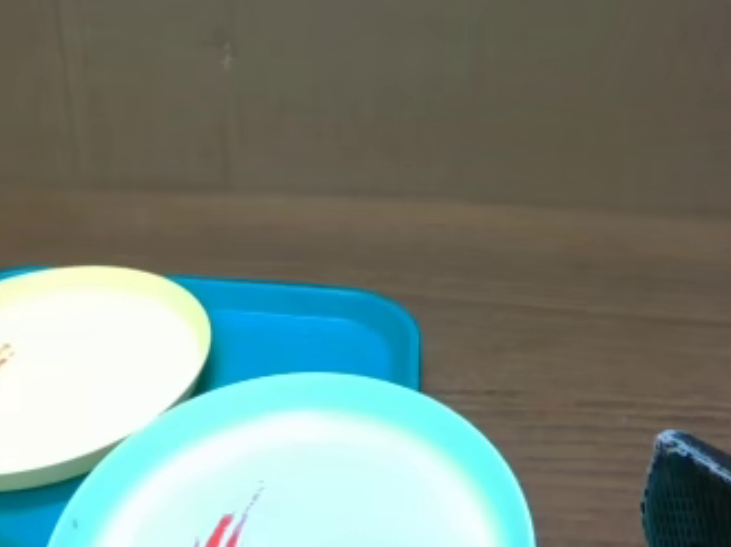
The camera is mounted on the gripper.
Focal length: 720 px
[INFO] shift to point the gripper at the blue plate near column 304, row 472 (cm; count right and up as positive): (+0.2, -17.8)
